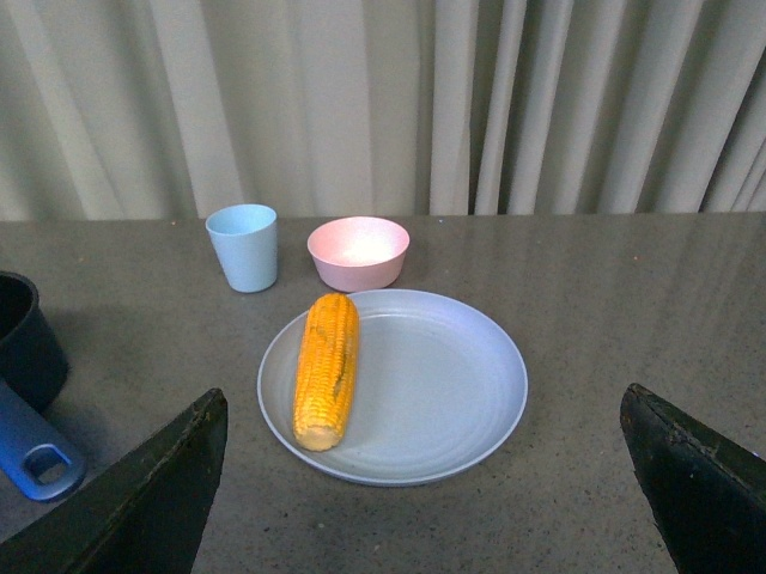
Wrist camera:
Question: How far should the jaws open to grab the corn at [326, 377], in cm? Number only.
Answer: 4.6

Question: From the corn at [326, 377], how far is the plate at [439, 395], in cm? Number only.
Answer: 10.2

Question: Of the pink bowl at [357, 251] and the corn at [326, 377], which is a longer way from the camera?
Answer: pink bowl

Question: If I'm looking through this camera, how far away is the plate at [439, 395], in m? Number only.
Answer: 0.405

